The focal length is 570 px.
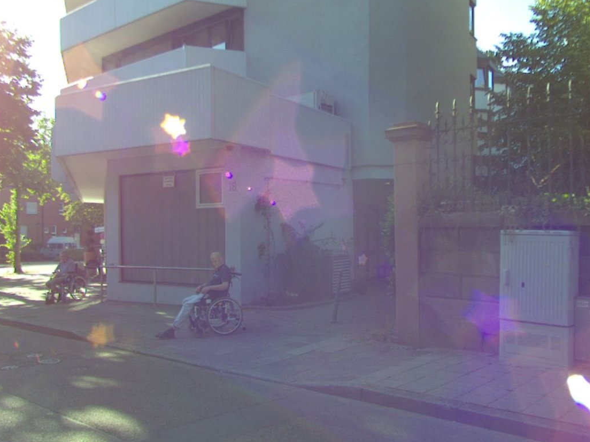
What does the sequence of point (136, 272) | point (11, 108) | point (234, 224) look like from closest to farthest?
1. point (234, 224)
2. point (136, 272)
3. point (11, 108)

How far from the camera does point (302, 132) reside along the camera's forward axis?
13.8 metres

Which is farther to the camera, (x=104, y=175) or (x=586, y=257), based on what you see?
(x=104, y=175)

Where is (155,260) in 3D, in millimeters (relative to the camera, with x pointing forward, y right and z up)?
(13242, -3164, -879)

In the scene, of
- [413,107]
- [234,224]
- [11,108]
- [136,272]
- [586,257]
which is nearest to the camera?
[586,257]

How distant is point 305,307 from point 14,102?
1332 centimetres

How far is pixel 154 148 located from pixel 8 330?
427 centimetres

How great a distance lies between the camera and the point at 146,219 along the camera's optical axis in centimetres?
1350

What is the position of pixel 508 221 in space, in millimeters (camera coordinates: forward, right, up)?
(6599, 2501, -1)

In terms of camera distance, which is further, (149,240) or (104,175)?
(104,175)

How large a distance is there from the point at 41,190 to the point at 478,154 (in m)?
26.1

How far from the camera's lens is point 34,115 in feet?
71.0

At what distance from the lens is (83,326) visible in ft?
35.2

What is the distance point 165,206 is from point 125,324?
321 centimetres

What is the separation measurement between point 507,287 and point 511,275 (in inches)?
5.8

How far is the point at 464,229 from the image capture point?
705cm

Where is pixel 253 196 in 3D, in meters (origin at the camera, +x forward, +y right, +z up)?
(12.24, -0.87, 0.51)

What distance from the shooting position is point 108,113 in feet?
39.0

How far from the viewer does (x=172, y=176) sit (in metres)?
13.0

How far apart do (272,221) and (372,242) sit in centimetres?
685

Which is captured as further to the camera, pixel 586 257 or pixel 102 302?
pixel 102 302

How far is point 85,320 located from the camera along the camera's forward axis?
1128 centimetres

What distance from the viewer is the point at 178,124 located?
10854mm
